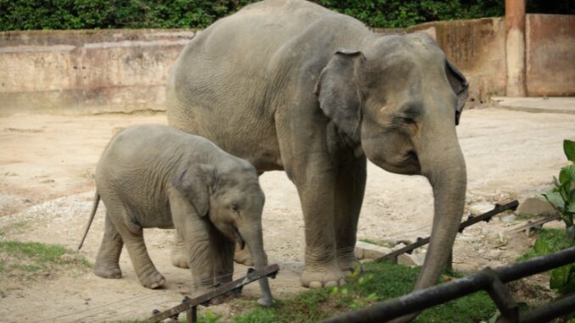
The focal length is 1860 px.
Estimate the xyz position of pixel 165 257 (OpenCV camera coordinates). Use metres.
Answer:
(-1.05, 0.82, 16.00)

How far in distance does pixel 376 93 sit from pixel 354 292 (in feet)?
5.14

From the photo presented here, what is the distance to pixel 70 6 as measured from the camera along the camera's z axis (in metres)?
37.5

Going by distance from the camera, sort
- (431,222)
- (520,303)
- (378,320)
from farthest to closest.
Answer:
(431,222) → (520,303) → (378,320)

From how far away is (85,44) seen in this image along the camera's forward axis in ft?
113

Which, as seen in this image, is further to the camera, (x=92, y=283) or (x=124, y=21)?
(x=124, y=21)

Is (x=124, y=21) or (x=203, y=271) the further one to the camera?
(x=124, y=21)

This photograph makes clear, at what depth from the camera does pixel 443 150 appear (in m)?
10.5

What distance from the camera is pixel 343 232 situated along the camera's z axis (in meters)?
14.4

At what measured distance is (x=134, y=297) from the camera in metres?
12.9

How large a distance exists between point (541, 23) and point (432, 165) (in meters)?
26.0

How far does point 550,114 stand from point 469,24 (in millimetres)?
6125

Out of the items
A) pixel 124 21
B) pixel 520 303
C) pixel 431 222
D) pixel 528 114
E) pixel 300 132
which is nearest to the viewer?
pixel 520 303

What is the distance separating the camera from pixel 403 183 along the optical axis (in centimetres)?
2045

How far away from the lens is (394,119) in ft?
37.2

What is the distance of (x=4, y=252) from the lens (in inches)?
569

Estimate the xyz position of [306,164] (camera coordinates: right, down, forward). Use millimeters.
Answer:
(134, 24, 13102)

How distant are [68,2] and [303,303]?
25799mm

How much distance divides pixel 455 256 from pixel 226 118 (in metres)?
2.55

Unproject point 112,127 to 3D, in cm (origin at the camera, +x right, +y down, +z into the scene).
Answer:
(-297, -58, 3153)

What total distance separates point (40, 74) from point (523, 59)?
9326 mm

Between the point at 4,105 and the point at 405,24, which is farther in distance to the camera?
the point at 405,24

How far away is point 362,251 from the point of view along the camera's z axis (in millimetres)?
15711
